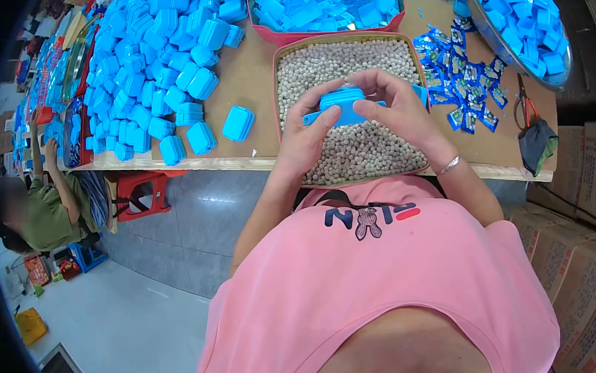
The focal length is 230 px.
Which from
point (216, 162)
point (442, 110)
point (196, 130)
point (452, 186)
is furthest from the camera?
point (216, 162)

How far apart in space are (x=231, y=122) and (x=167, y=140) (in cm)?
17.1

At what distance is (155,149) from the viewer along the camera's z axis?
0.49 metres

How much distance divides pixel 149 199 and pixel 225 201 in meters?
0.72

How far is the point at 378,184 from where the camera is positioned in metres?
0.32

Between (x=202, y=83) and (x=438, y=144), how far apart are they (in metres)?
0.43

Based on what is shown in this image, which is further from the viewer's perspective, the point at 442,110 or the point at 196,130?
the point at 196,130

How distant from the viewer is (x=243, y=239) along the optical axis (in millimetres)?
371

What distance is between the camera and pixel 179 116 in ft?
1.28

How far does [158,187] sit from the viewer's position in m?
1.22

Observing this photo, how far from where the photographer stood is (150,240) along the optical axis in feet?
4.95

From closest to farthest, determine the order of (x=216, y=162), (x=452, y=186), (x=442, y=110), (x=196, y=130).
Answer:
(x=452, y=186) → (x=442, y=110) → (x=196, y=130) → (x=216, y=162)

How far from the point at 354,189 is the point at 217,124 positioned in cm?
30.7

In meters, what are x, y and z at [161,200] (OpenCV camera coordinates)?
(-0.867, 0.087, 1.250)

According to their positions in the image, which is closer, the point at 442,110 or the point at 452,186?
the point at 452,186

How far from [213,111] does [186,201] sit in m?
1.11

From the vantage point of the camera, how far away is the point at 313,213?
26.5 centimetres

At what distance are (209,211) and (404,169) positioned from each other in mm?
1257

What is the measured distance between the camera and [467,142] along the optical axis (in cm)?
35.0

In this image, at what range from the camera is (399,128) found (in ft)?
0.82

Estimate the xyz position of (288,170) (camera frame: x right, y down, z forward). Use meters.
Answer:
(-0.013, -0.021, 0.305)

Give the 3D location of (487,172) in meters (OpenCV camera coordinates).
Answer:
(0.391, -0.029, 0.355)
